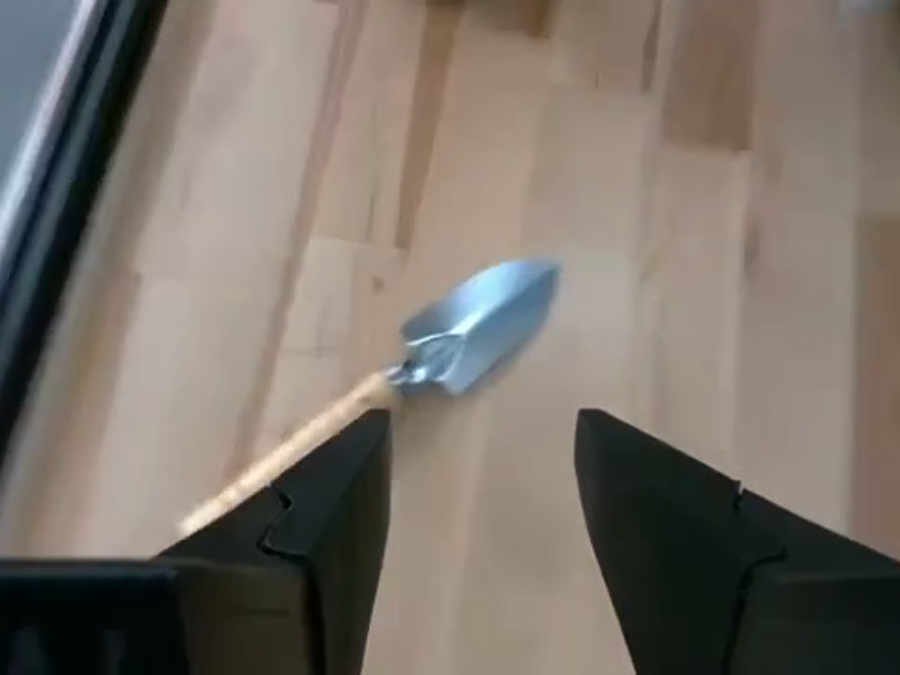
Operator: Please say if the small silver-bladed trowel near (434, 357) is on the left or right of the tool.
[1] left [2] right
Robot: [1]
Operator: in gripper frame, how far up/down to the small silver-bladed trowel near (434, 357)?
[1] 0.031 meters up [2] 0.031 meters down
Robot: [2]
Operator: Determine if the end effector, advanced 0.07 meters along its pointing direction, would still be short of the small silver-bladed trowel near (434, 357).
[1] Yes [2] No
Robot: [1]
